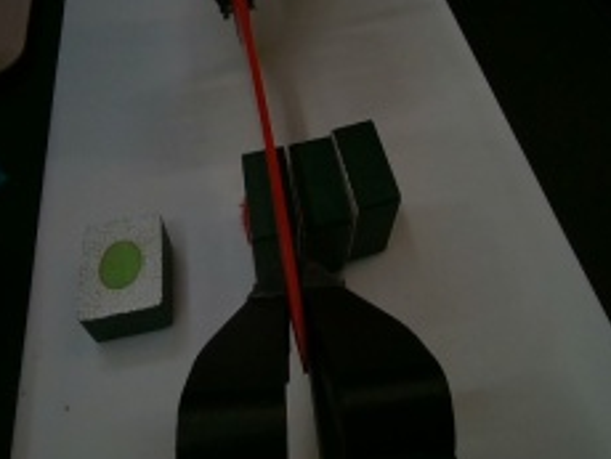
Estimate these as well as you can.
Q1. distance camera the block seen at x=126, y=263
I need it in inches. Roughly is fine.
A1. 8 in, roughly.

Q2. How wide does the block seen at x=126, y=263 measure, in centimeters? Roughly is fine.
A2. It measures about 4 cm.

